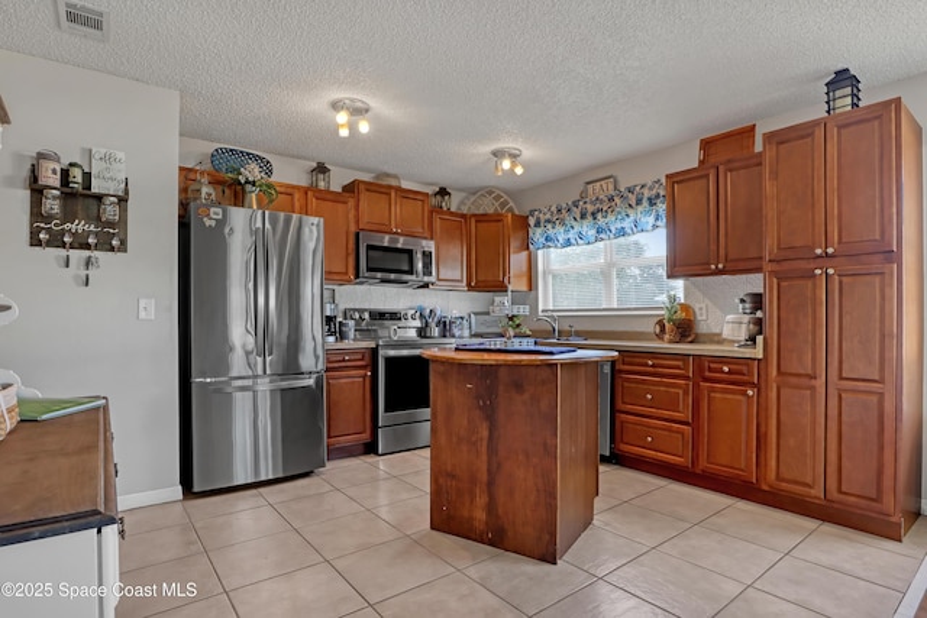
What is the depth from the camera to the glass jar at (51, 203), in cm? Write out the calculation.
Edge pixels: (51, 188), (51, 218)
Physical span parallel to the image plane ≈ 15.5 cm
Span in pixels = 218 - 188 = 30 px
Focal length ≈ 500 px
Distance from the camera = focal length × physical span / span in pixels = 500 × 15.5 / 30 = 258.3 cm
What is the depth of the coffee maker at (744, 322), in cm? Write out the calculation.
Edge pixels: (744, 293), (744, 345)
Physical span parallel to the image plane ≈ 33.8 cm
Span in pixels = 345 - 293 = 52 px
Distance from the camera = focal length × physical span / span in pixels = 500 × 33.8 / 52 = 325.0 cm
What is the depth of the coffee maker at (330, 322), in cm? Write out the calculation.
Edge pixels: (331, 302), (331, 342)
Physical span parallel to the image plane ≈ 35.3 cm
Span in pixels = 342 - 302 = 40 px
Distance from the camera = focal length × physical span / span in pixels = 500 × 35.3 / 40 = 441.2 cm
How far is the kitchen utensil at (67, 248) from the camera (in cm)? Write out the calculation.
Edge pixels: (68, 231), (68, 268)
Physical span parallel to the image plane ≈ 20.0 cm
Span in pixels = 268 - 231 = 37 px
Distance from the camera = focal length × physical span / span in pixels = 500 × 20.0 / 37 = 270.3 cm
